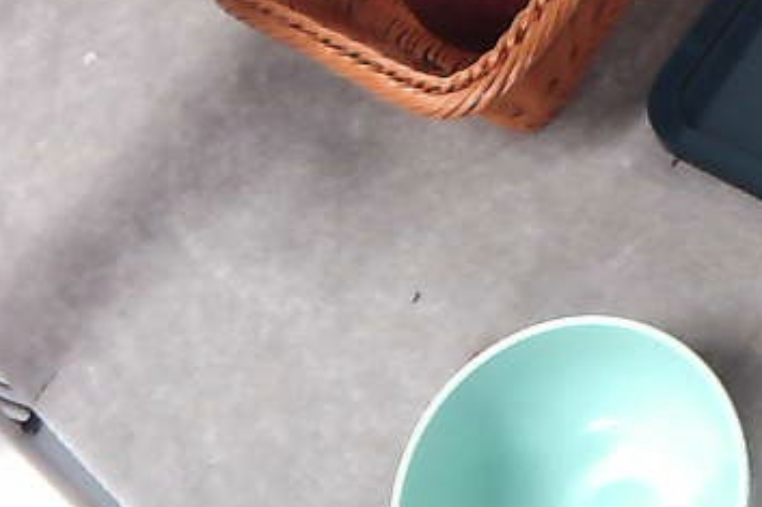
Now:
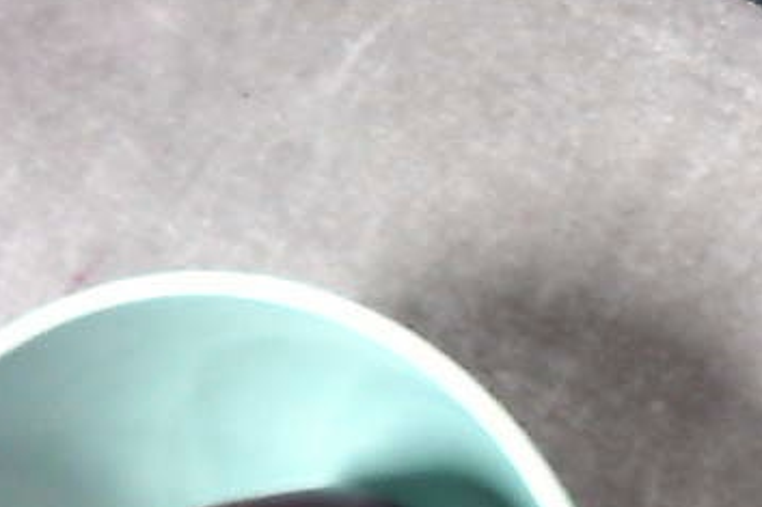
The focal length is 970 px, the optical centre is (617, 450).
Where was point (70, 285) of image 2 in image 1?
[470, 356]
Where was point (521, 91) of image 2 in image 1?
[710, 269]
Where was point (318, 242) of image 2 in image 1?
hidden
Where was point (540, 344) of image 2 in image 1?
hidden
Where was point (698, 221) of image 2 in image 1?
out of view
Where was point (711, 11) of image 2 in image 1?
out of view
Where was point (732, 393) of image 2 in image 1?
out of view
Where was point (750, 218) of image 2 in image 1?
out of view
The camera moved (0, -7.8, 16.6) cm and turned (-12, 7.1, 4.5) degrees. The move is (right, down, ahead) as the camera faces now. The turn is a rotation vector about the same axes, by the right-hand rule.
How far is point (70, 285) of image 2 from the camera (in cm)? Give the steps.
Match in image 1: (470, 356)
Lens distortion: small
Corrected for the turn = (470, 356) rotated by (12, -7.1, -4.5) degrees = (319, 156)
Disparity in x = 319 - 70 = 249 px
Pixels from centre = 319 - 617 = -298 px
Depth = (focal length * move right - pixels from centre * move ahead) / disparity = (970 * 0 - (-298) * 16.6) / 249 = (0 - (-4946.8)) / 249 = 4946.8 / 249 = 19.9 cm
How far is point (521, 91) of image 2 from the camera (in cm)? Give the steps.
Match in image 1: (710, 269)
Lens distortion: small
Corrected for the turn = (710, 269) rotated by (12, -7.1, -4.5) degrees = (568, 45)
Disparity in x = 568 - 521 = 47 px
Pixels from centre = 568 - 617 = -49 px
Depth = (focal length * move right - pixels from centre * move ahead) / disparity = (970 * 0 - (-49) * 16.6) / 47 = (0 - (-813.4)) / 47 = 813.4 / 47 = 17.3 cm
